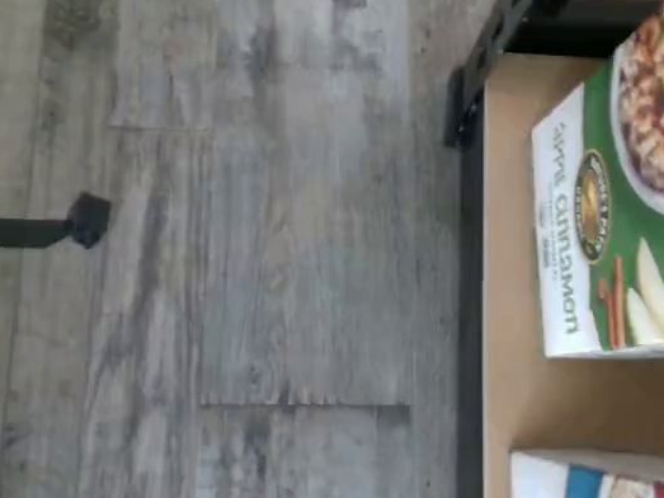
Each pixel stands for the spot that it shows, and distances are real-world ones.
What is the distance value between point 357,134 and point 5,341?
25.9 cm

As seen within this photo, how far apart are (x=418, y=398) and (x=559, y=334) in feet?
0.42

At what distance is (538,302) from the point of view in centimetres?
41.2

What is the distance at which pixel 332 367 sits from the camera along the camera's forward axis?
0.48 metres

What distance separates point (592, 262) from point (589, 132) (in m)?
0.06

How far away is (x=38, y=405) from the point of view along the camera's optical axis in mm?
471

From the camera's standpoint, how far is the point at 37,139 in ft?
1.66

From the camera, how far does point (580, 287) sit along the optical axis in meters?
0.35

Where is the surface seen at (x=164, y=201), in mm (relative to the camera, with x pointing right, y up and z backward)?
(-109, 31, -499)

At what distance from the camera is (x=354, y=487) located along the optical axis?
466 mm

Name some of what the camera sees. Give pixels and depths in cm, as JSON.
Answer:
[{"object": "green carton", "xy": [634, 215], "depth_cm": 29.6}, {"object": "tan shelf board", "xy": [507, 418], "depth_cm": 40.0}]

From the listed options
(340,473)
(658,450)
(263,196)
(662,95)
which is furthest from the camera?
(263,196)

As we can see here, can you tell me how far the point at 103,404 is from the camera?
1.546 ft

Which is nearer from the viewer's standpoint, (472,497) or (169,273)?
(472,497)

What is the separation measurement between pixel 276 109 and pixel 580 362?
0.829 feet

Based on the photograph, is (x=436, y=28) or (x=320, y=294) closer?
(x=320, y=294)

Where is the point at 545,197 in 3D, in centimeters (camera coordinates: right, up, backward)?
(11.0, 2.6, -39.4)

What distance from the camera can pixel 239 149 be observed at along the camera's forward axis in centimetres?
50.7
